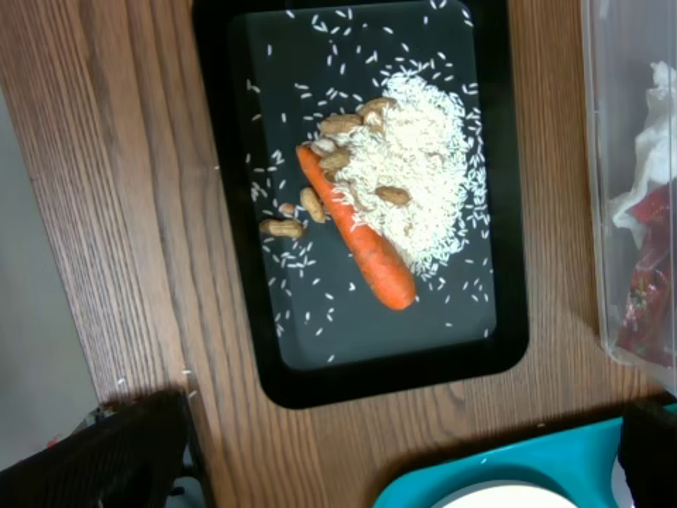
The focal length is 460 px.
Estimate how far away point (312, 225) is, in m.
0.322
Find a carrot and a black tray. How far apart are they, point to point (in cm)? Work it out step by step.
Carrot: at (382, 267), depth: about 31.1 cm
Black tray: at (380, 350), depth: about 34.8 cm
Difference across the image: about 6.4 cm
Depth difference = 34.8 - 31.1 = 3.7 cm
Total distance = sqrt(difference across the image^2 + depth difference^2) = sqrt(6.4^2 + 3.7^2) = 7.4 cm
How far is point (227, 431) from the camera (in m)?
0.342
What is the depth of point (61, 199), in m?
0.297
